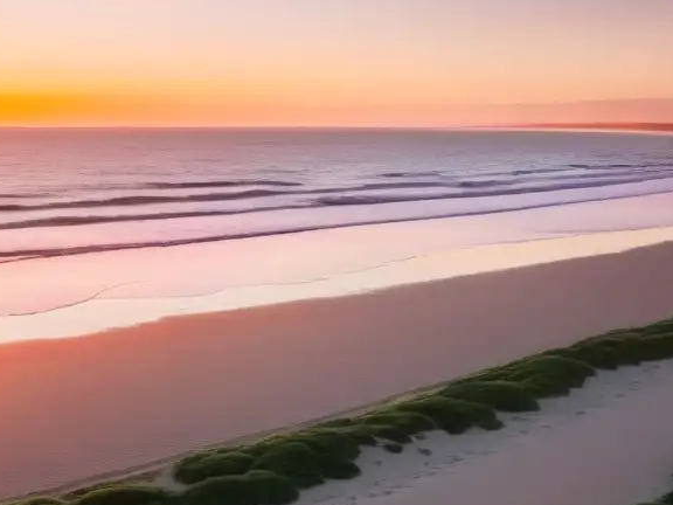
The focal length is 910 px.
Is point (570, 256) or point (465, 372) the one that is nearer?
point (465, 372)

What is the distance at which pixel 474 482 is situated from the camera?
13.5m

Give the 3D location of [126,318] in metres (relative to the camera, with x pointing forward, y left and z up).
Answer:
(23.95, 5.43, -1.73)

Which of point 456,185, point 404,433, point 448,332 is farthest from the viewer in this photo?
point 456,185

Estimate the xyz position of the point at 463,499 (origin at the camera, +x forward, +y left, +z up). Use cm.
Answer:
(1282, -182, -354)

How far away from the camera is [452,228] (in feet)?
146

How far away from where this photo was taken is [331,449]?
14.1m

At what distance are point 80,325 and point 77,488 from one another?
1043 cm

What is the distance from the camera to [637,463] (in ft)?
45.6

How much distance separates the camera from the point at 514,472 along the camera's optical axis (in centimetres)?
1376

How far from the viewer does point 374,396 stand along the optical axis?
1738cm

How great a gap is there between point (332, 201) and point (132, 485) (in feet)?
159

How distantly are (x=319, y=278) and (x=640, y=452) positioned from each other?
55.0 ft

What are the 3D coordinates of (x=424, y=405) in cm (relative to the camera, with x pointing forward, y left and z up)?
(1597, -157, -271)

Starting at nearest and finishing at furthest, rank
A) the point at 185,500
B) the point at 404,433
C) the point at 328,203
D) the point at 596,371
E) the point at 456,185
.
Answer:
the point at 185,500, the point at 404,433, the point at 596,371, the point at 328,203, the point at 456,185

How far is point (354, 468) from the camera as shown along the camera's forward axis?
1383cm

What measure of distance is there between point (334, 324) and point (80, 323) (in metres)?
6.51

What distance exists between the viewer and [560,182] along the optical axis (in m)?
77.6

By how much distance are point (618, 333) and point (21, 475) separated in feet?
43.0

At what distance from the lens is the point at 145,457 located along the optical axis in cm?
1444

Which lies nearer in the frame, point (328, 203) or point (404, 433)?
point (404, 433)

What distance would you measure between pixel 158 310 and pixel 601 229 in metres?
24.8
